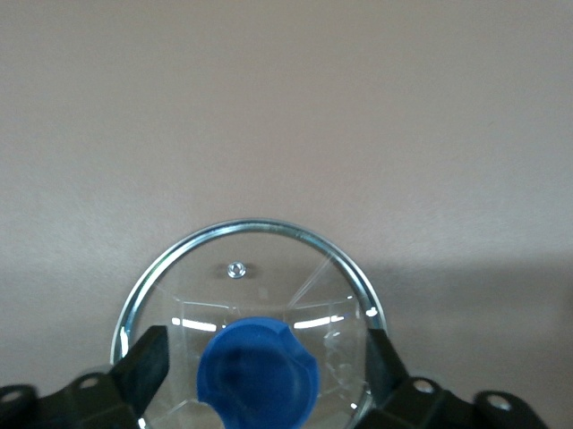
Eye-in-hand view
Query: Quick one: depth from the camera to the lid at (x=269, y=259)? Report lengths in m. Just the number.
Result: 0.237
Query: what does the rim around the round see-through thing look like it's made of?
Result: shiny metal
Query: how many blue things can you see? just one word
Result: one
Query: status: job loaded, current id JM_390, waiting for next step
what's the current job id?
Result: the current job id is JM_390.
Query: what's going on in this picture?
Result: a clear round lid with a metal rim and a blue knob is between two black gripper fingers over a plain greyish-beige surface.
